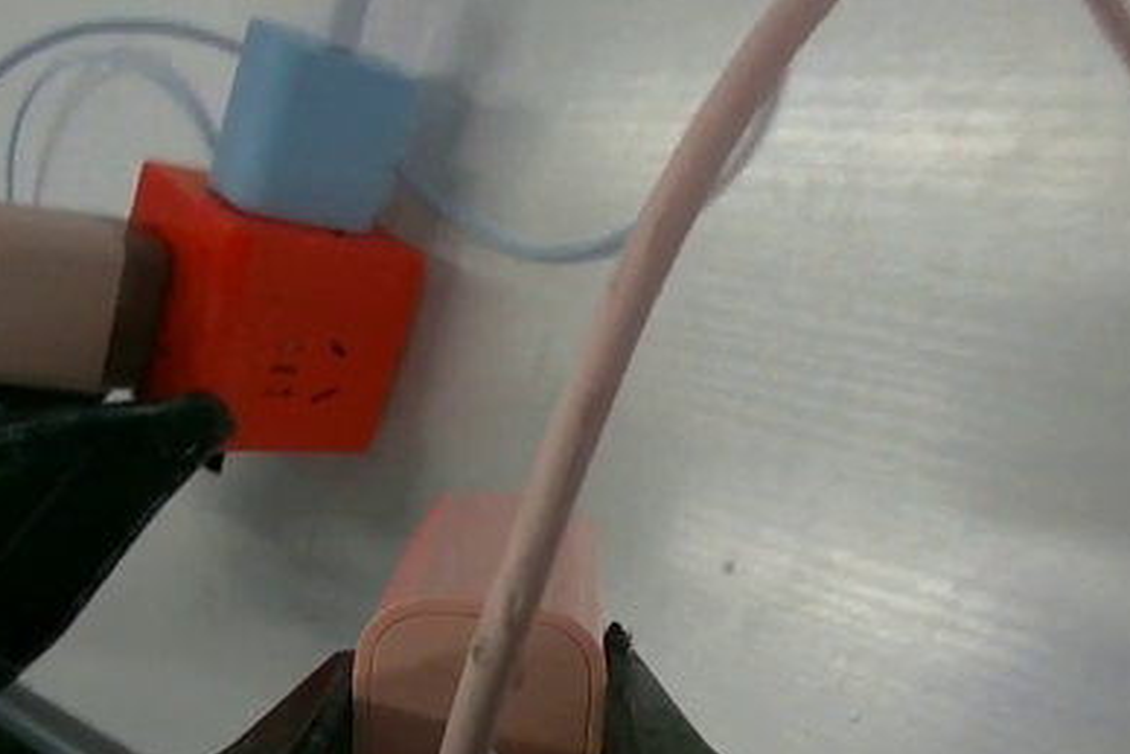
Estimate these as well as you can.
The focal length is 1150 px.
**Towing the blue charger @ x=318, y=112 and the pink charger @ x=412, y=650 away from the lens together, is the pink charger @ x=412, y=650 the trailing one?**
Yes.

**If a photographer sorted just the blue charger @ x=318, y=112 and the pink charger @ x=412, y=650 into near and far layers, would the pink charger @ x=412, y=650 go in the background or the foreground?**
The foreground.

